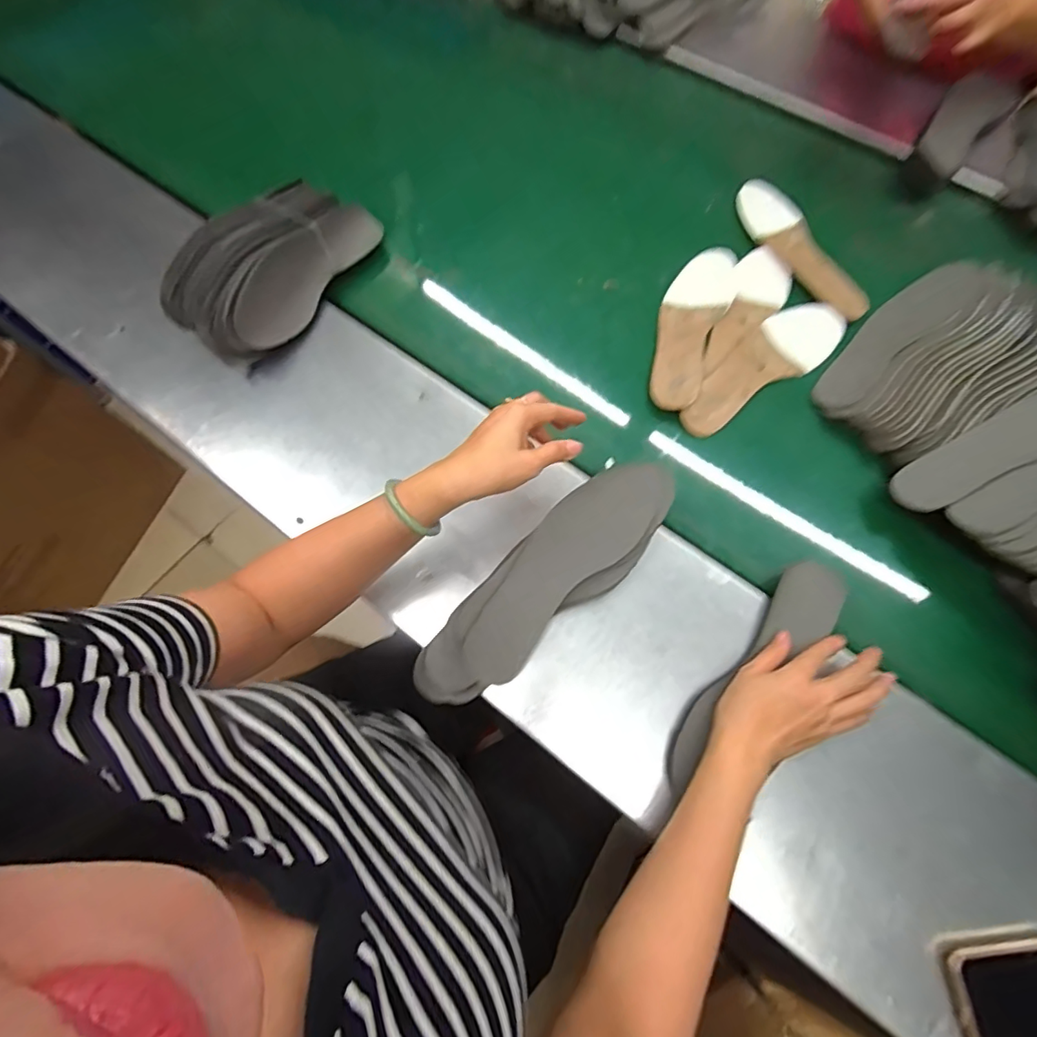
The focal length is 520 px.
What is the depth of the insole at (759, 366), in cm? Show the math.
Edges: (679, 419), (841, 315)
Real span ≈ 23.6 cm
Span in the image = √((841 − 679)² + (419 − 315)²) = 193 px
Distance from the camera = focal length × real span ÷ span in the image = 520 × 23.6 ÷ 193 = 63.6 cm
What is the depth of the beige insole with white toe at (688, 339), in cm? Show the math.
Edges: (720, 247), (658, 408)
Real span ≈ 21.9 cm
Span in the image = √((720 − 658)² + (408 − 247)²) = 173 px
Distance from the camera = focal length × real span ÷ span in the image = 520 × 21.9 ÷ 173 = 65.8 cm
